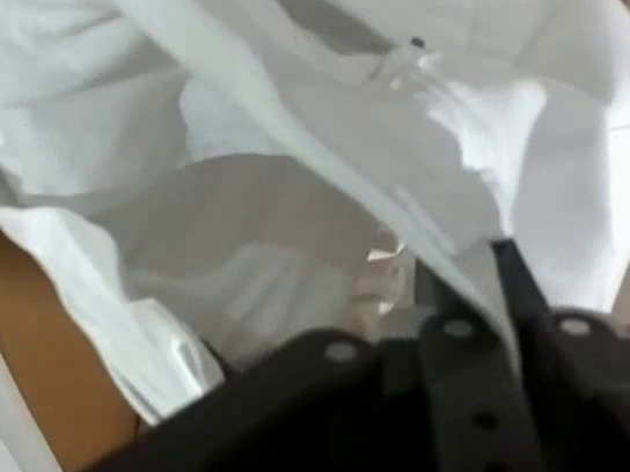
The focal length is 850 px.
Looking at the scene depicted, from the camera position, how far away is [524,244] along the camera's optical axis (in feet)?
0.572

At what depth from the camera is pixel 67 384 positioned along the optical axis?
92.0cm

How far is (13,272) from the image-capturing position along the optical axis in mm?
858

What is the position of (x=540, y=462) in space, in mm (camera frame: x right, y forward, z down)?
(24, 92, 24)

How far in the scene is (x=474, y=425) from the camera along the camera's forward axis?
9.8 centimetres

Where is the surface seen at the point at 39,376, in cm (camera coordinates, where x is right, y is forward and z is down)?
(-29.4, 91.3, 15.0)

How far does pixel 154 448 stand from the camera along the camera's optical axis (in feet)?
0.331

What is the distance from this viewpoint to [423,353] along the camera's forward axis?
124mm

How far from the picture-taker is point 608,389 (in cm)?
10.7

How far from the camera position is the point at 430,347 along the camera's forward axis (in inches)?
4.93

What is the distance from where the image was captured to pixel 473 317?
135 mm
